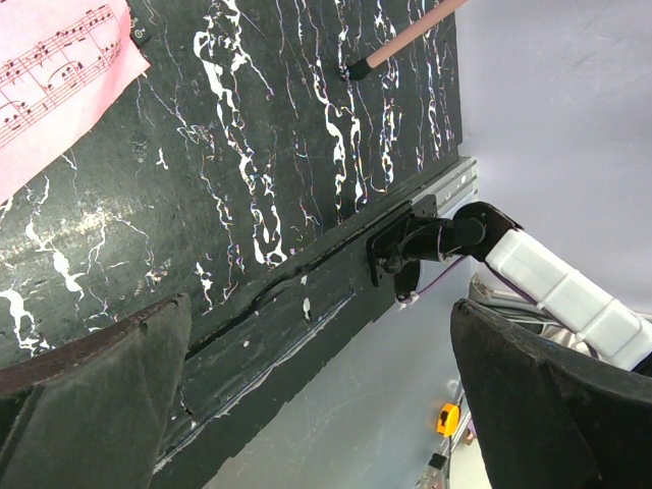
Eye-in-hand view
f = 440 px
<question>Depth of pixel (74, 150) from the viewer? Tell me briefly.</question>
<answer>27.9 centimeters from the camera.</answer>
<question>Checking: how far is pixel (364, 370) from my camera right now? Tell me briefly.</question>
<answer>59.8 centimeters from the camera.</answer>
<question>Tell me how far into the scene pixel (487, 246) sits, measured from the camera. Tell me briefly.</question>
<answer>About 54.7 centimeters.</answer>
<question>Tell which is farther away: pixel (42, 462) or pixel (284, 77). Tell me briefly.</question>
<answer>Probably pixel (284, 77).</answer>
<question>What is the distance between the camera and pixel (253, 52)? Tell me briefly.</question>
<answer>Roughly 38.7 centimeters.</answer>
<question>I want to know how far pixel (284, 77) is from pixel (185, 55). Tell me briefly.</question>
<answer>Straight line: 11.1 centimeters.</answer>
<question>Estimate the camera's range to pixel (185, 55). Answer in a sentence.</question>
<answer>I'd say 33.5 centimeters.</answer>
